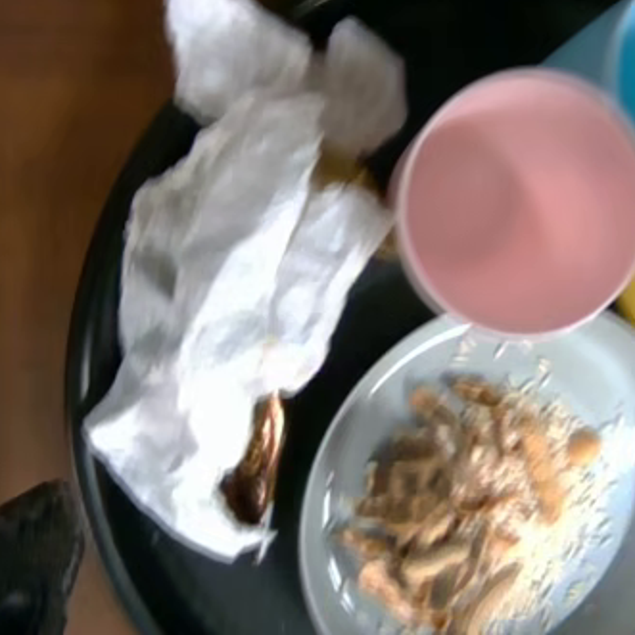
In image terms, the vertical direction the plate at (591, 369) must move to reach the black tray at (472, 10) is up.
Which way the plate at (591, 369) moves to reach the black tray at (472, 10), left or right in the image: left.
